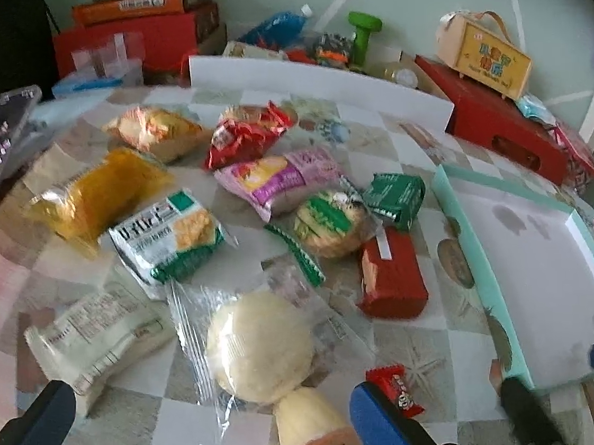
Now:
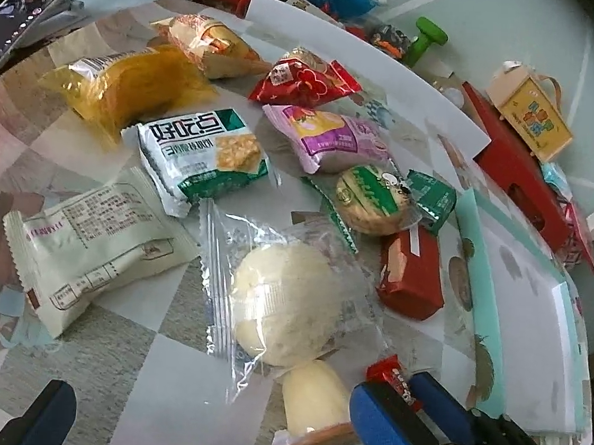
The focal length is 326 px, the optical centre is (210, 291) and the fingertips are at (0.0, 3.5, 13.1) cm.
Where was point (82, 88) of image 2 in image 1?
[57, 212]
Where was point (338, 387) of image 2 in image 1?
[319, 408]
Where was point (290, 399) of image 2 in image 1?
[281, 428]
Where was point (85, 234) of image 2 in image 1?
[87, 333]
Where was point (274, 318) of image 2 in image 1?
[236, 364]
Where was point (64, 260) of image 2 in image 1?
[75, 357]
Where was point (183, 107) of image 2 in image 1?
[148, 197]
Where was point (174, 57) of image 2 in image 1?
[123, 160]
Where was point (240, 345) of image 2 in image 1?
[226, 392]
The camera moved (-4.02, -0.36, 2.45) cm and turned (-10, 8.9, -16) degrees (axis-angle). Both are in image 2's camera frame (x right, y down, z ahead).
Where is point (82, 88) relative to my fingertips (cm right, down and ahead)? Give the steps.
In image 1: (57, 212)
Lens distortion: too large to triangulate
Depth by eye ≈ 15.2 cm
Right of the camera ≈ -7.4 cm
Down from the camera ≈ -11.8 cm
From the fingertips = (right, down, depth) − fingertips = (-7.4, -11.8, 15.2) − (0.0, 3.5, 13.1) = (-7.4, -15.3, 2.1) cm
Between the fingers? no
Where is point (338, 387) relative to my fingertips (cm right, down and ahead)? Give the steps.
In image 1: (319, 408)
Lens distortion: noticeable, but triangulation still works here
Without the rotation = (319, 408) rotated by (10, -8.9, 16) degrees = (236, 361)
Parallax in x = 236 − 338 = -102 px
Pixels from centre = 236 − 210 = 26 px
Depth = (focal length × move right − pixels from centre × move ahead) / parallax = (326 × (-4.02) − 26 × 2.45) / (-102) = (-1310.52 − 63.7) / (-102) = -1374.22 / (-102) = 13.5 cm
Right of the camera ≈ 5.7 cm
Down from the camera ≈ 4.3 cm
From the fingertips = (right, down, depth) − fingertips = (5.7, 4.3, 13.5) − (0.0, 3.5, 13.1) = (5.7, 0.8, 0.4) cm
Between the fingers? no
